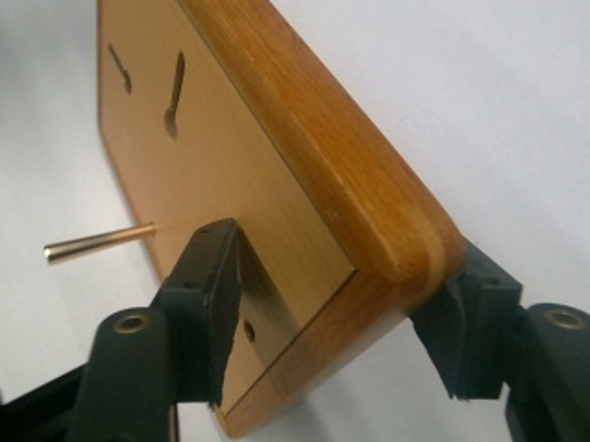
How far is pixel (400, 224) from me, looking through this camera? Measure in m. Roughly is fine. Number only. 0.06
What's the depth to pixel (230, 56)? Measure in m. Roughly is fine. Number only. 0.08
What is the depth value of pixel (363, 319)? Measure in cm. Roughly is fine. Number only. 7
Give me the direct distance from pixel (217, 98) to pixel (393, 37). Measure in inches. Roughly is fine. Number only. 7
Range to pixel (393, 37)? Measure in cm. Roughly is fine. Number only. 23
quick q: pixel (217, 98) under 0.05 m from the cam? No.
